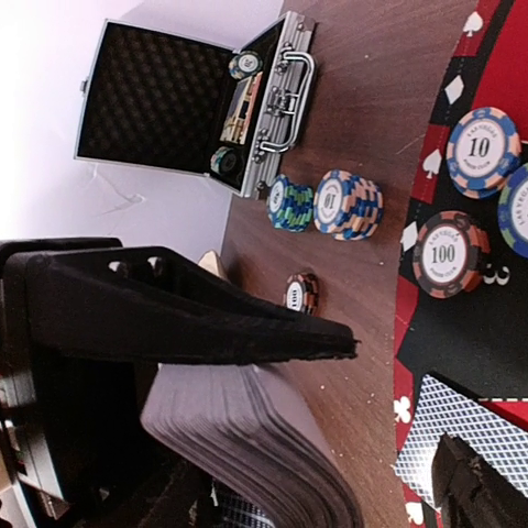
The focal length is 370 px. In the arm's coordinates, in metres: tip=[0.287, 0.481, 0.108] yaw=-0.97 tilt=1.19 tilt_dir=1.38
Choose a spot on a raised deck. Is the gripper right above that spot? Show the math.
Raised deck: pixel (253, 440)
Where the gripper would land: (503, 420)
Offset right in the picture ~ 0.035 m, after correcting for the viewing angle (in raw pixels, the point is left of the landing spot)
Offset up in the picture ~ 0.014 m, after correcting for the viewing angle (in raw pixels, the point is below the landing spot)
Picture right, in the arm's axes = (cos(yaw), sin(yaw)) = (cos(-0.97), sin(-0.97)) = (0.565, -0.825)
Picture up, in the arm's axes = (-sin(yaw), cos(yaw)) = (0.825, 0.565)
Move = offset right * picture right + offset up * picture up = 0.035 * (0.565, -0.825) + 0.014 * (0.825, 0.565) = (0.031, -0.021) m
Target = tip + move = (0.287, 0.481) + (0.031, -0.021) = (0.318, 0.460) m
Distance to move = sqrt(0.031**2 + (-0.021)**2) = 0.037 m
Lined up (within 0.02 m)? 0.037 >= 0.02, so no
